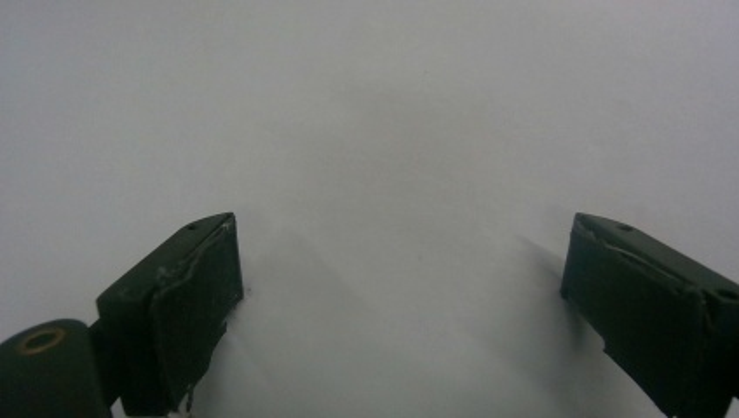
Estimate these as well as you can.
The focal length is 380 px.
Looking at the point at [595, 284] and the point at [384, 49], the camera sits closer to the point at [595, 284].
Measured from the camera, the point at [551, 319] is 9.9 cm away.
Looking through the camera, the point at [53, 260] is about 10.5 cm away.
